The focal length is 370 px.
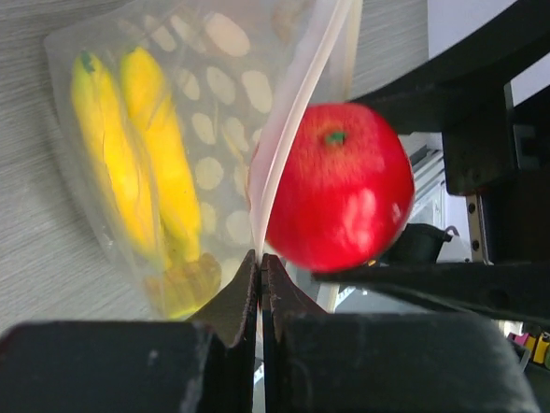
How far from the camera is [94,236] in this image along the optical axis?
332 millimetres

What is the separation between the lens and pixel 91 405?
0.029 m

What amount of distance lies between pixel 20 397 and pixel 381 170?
0.143 m

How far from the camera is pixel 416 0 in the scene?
2.005 feet

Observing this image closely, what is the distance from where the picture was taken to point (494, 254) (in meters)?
0.171

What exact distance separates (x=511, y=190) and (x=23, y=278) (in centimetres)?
34.9

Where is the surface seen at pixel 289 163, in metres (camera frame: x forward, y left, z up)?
(0.153, -0.006, 0.018)

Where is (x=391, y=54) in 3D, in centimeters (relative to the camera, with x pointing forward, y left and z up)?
(59.4, -18.9, 24.6)

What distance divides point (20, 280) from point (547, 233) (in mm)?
357

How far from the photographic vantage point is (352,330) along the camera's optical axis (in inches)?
1.33

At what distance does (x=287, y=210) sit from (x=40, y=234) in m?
0.249

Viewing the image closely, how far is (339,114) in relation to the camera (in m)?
0.160

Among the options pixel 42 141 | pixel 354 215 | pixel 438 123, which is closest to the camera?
pixel 354 215

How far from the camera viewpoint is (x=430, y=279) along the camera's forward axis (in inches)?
5.78

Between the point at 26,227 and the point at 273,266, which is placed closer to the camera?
the point at 273,266

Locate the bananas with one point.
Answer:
[134,161]

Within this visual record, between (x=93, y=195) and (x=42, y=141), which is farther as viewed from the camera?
(x=93, y=195)

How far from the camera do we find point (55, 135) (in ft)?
0.969

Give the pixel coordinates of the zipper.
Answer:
[289,135]
